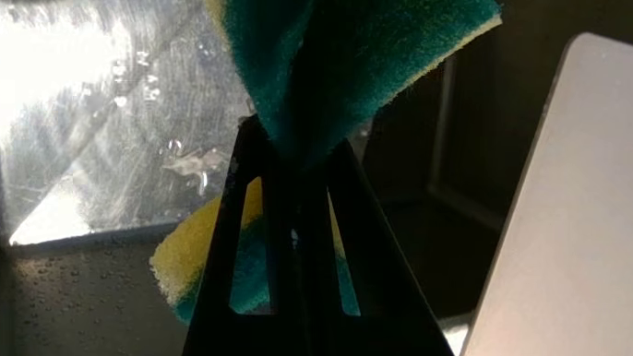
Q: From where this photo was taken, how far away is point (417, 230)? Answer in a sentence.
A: That's 62.2 cm.
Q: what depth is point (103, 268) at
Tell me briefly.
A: Roughly 49.7 cm from the viewpoint.
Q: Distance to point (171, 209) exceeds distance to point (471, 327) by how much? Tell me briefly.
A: About 8.3 cm further away.
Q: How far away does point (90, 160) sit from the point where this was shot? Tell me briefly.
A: Around 50.2 cm.
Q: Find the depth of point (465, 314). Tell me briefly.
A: 48.8 cm from the camera.
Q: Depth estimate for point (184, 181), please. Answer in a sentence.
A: The camera is 55.4 cm from point (184, 181).
